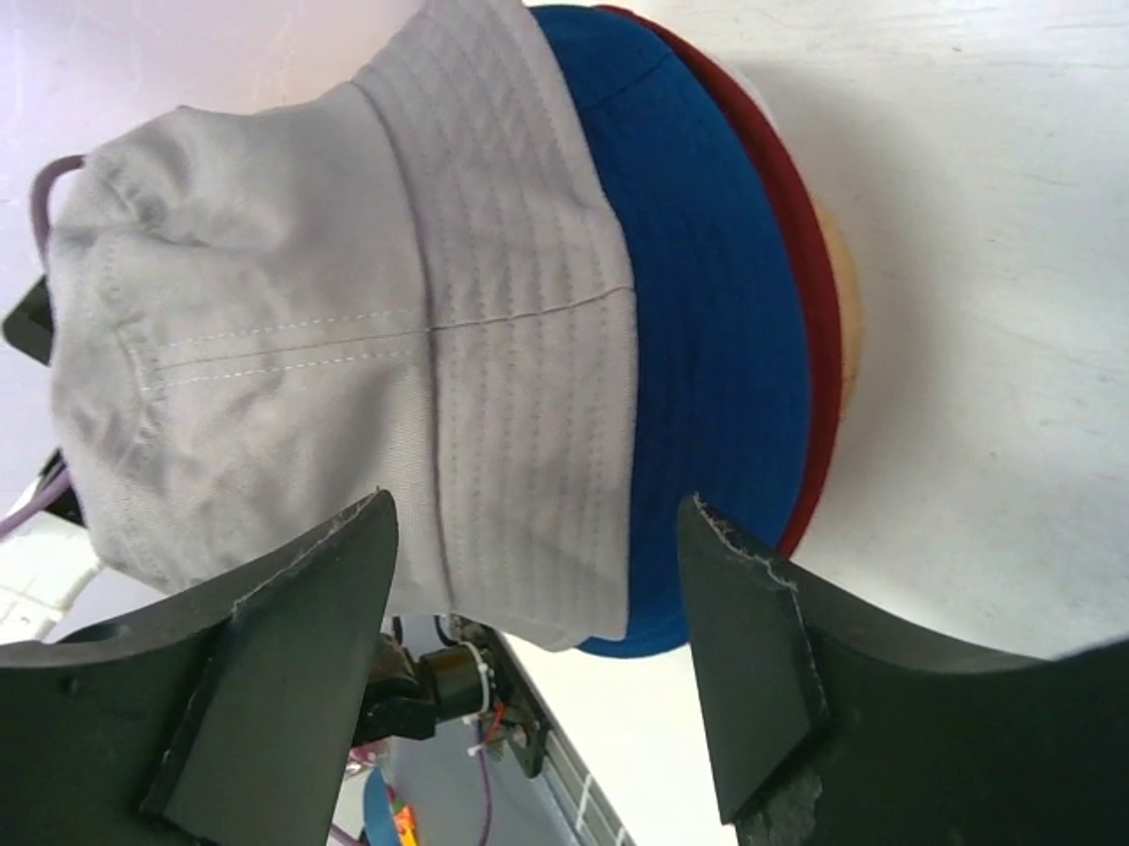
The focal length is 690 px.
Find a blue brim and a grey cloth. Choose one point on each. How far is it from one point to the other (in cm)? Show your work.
Blue brim: pixel (724, 418), depth ≈ 18.6 cm
Grey cloth: pixel (343, 295), depth ≈ 15.7 cm
Gap across the image ≈ 9.7 cm
Depth gap = 18.6 - 15.7 = 2.9 cm
Total distance = sqrt(gap across the image^2 + depth gap^2) = sqrt(9.7^2 + 2.9^2) = 10.1 cm
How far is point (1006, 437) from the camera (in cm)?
22.5
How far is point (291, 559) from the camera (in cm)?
10.1
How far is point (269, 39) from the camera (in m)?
0.605
